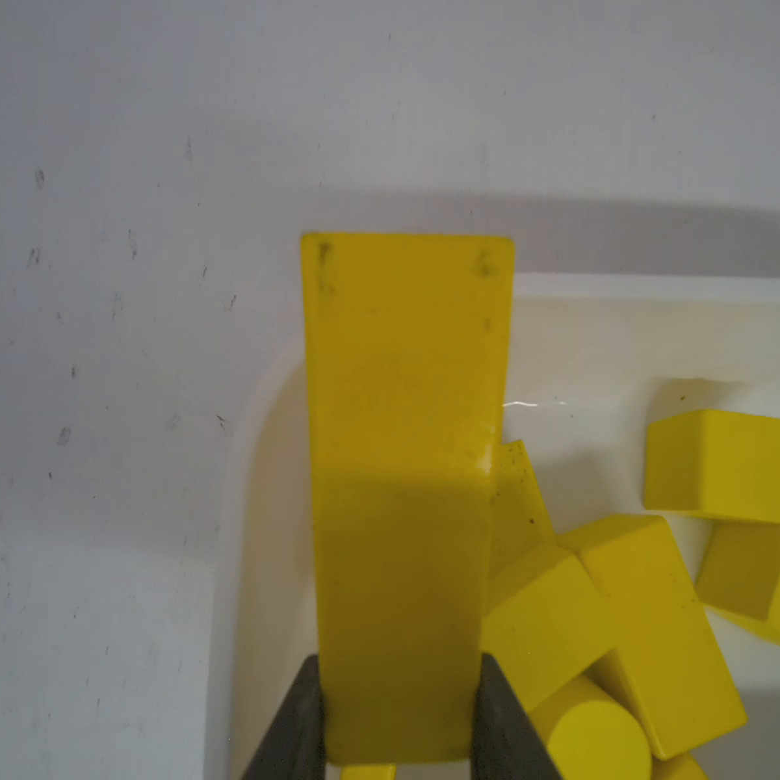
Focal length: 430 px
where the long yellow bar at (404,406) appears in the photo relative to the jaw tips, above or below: Above.
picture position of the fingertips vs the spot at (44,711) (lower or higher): Higher.
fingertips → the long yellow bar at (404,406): 5.8 cm.
